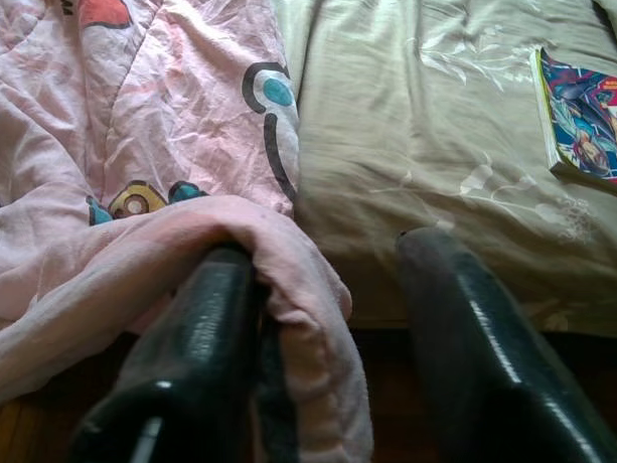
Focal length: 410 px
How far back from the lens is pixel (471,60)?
Roughly 55.5 cm.
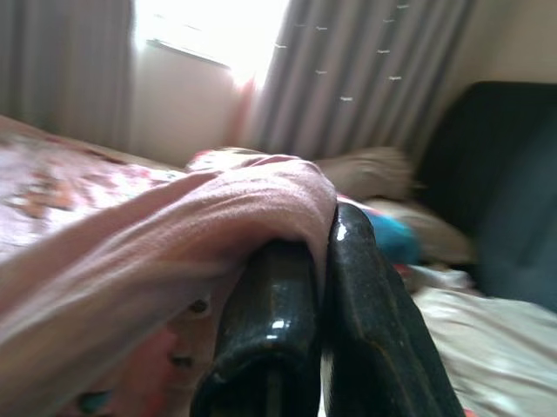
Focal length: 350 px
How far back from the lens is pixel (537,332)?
Roughly 85.8 cm.
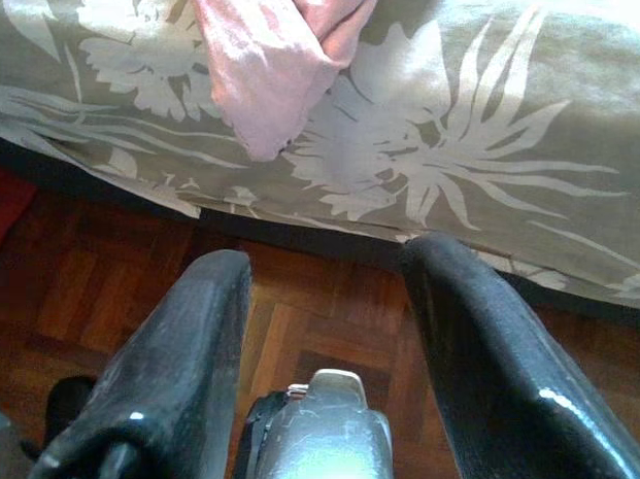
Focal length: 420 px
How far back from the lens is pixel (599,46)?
Roughly 19.6 cm.
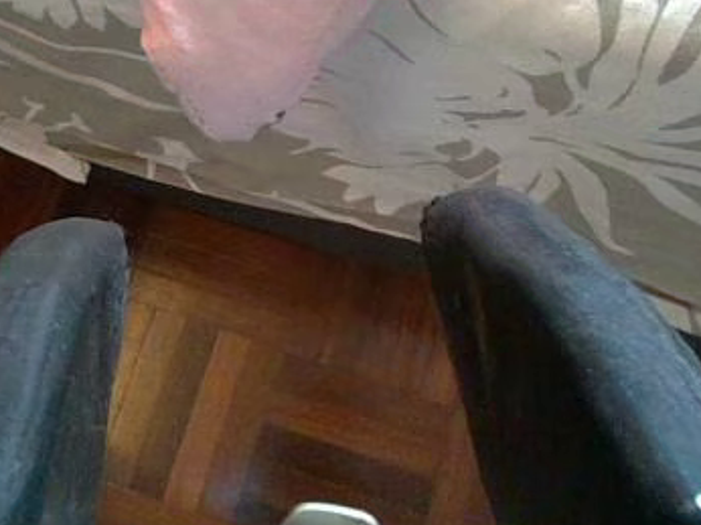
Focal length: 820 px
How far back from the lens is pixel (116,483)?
Roughly 60.8 cm.
